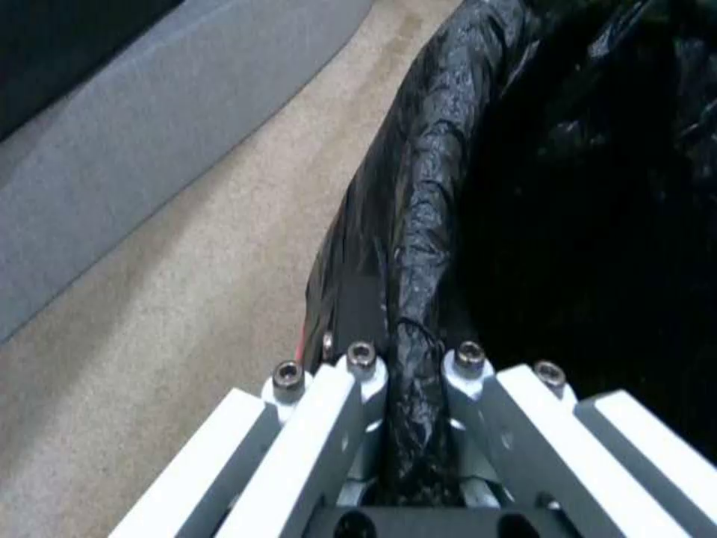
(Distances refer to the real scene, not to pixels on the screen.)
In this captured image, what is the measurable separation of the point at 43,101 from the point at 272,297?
290 millimetres

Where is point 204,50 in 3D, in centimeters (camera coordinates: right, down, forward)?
(-21.5, -22.6, 50.3)

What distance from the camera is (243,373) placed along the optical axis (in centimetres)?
45.2

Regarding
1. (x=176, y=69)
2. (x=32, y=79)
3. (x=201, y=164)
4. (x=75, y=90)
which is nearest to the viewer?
(x=32, y=79)

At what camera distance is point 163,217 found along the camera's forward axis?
21.64 inches

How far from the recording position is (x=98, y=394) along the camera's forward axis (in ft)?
1.40

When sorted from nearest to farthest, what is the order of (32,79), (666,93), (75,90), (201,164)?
(666,93), (32,79), (75,90), (201,164)

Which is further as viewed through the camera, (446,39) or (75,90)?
(75,90)

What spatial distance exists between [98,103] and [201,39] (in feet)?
0.48

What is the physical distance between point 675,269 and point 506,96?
123 millimetres

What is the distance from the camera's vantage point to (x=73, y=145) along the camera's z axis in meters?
0.41

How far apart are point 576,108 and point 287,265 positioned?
412 mm

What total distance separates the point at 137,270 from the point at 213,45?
0.861 ft

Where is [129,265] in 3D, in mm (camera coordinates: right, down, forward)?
(-324, -1, 509)

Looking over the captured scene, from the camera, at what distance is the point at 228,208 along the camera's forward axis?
0.57 m

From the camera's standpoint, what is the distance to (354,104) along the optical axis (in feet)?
2.32

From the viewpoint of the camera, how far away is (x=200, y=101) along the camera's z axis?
0.53 meters

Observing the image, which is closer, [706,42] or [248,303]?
[706,42]

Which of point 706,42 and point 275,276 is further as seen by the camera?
point 275,276

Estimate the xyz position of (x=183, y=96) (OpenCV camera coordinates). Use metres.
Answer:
(-0.245, -0.178, 0.506)

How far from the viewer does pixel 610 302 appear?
0.23 m

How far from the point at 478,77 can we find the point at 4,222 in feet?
1.63

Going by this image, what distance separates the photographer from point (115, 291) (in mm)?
489
